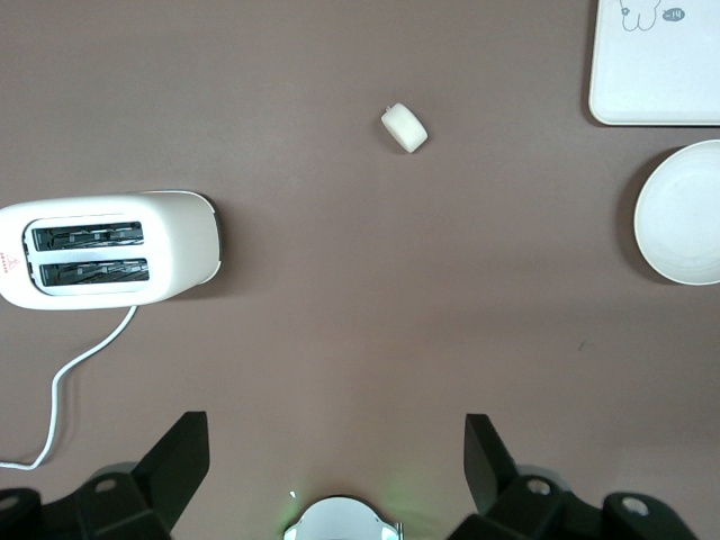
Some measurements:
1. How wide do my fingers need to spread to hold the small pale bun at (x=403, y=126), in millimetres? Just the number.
40
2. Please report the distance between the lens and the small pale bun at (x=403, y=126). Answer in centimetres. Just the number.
57.0
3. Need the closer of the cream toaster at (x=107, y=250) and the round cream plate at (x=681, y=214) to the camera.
cream toaster
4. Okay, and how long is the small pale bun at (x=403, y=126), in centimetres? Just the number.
6.8
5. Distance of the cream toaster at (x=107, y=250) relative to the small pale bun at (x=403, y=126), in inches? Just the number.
15.5
